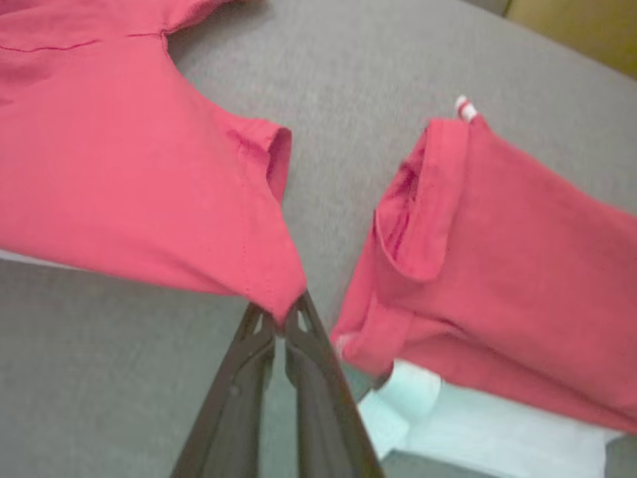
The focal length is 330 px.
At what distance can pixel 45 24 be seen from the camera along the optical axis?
0.199 metres

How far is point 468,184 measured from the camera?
0.182m

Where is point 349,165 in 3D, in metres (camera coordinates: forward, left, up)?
(0.227, -0.020, 0.049)

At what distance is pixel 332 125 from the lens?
238 millimetres

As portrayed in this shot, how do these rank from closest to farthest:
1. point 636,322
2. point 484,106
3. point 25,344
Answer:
point 25,344
point 636,322
point 484,106

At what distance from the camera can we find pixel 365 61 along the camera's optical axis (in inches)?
10.89

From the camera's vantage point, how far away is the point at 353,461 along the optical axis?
53 millimetres

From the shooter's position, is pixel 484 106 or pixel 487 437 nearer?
pixel 487 437

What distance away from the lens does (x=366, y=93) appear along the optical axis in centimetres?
25.9

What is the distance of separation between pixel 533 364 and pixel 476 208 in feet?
0.278

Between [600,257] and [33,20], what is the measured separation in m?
0.376

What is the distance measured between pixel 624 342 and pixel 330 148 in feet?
0.657

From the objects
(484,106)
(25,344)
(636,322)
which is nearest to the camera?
(25,344)

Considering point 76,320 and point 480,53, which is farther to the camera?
point 480,53

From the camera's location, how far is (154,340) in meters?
0.166

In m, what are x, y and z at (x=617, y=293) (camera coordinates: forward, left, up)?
(0.192, -0.164, -0.030)

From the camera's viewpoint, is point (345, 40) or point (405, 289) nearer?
point (405, 289)

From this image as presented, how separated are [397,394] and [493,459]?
2.81 inches

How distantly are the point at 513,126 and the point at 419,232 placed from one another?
0.177 meters

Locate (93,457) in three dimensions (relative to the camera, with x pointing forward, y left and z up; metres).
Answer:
(0.146, 0.117, -0.114)

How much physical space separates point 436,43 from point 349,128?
143 mm

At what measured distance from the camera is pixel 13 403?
146mm

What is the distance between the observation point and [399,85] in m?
0.272
